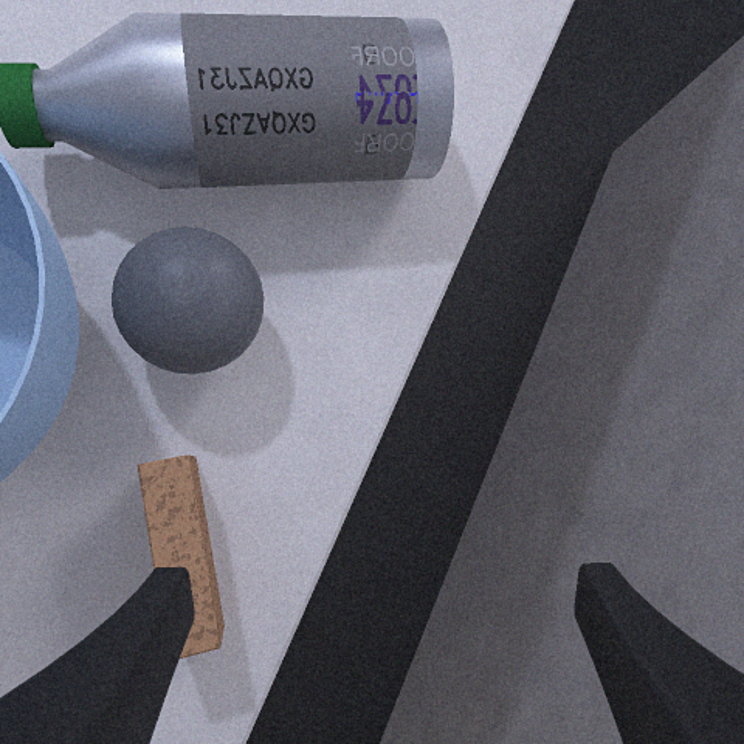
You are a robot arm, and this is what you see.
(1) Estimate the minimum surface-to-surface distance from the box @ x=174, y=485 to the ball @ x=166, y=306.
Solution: 3.1 cm
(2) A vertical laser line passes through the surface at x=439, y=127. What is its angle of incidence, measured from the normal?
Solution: 49°
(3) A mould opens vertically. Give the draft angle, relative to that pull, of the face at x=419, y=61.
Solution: 85°
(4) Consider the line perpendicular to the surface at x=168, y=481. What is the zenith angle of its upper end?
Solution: 0°
